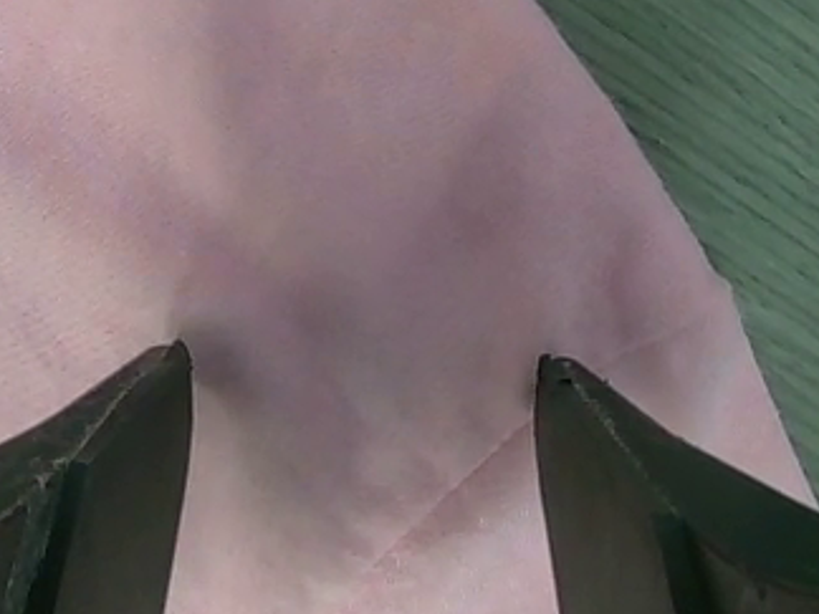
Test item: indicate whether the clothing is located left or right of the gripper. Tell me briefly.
Left, I think.
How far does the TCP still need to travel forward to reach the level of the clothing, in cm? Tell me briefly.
The clothing is 3.1 centimetres ahead.
